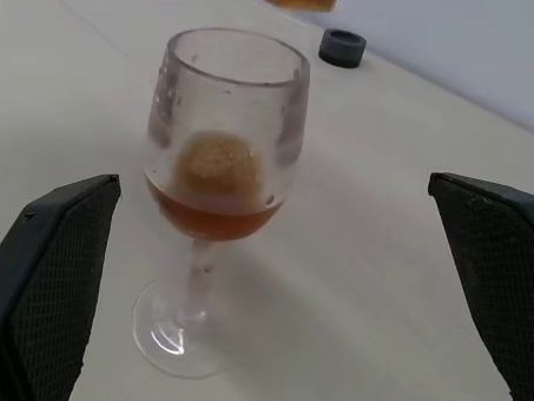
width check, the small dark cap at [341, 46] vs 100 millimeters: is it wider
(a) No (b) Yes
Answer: (a) No
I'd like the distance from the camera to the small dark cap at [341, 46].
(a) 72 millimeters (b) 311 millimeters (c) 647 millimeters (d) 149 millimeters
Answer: (c) 647 millimeters
